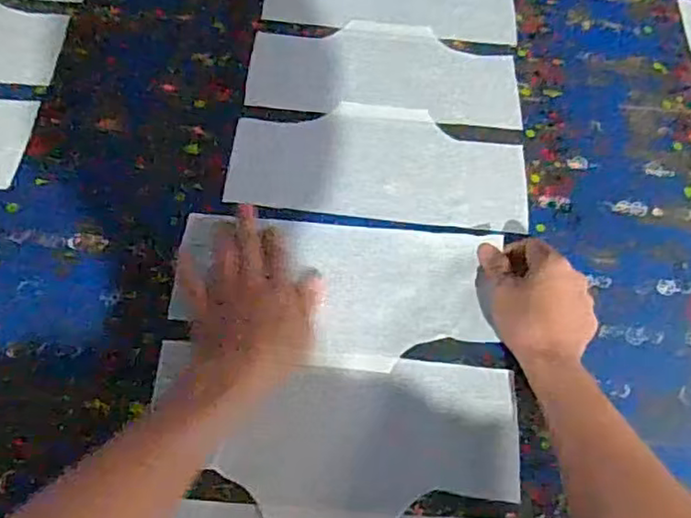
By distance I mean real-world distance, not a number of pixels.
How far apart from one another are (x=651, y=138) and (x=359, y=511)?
476 mm

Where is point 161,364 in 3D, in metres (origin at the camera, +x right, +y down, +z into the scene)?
(-0.145, 0.083, 0.498)

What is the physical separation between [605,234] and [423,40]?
291 millimetres

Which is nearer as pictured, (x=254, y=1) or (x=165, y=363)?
(x=165, y=363)

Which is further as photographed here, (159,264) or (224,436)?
(159,264)

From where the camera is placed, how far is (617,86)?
0.686 m

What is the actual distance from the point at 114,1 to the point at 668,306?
0.650m

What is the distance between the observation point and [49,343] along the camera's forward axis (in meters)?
0.514

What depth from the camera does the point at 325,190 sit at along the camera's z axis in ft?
1.968

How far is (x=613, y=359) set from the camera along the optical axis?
21.59 inches

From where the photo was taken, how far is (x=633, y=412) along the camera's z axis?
1.734 feet

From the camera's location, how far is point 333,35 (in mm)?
696

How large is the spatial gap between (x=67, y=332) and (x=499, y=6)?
57.8cm

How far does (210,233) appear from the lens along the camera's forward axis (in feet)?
1.831

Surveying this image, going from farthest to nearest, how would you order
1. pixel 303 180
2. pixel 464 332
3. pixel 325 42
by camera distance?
pixel 325 42 → pixel 303 180 → pixel 464 332

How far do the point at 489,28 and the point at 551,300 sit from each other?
36.9 centimetres

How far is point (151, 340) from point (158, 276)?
58 mm

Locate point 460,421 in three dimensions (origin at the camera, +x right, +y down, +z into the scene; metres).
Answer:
(0.092, 0.130, 0.505)

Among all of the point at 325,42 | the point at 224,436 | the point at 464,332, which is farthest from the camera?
the point at 325,42

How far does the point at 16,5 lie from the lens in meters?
0.676

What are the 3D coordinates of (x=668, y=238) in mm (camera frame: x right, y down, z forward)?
(310, -20, 606)

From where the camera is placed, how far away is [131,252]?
55.5 cm

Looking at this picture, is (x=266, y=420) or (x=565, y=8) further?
(x=565, y=8)
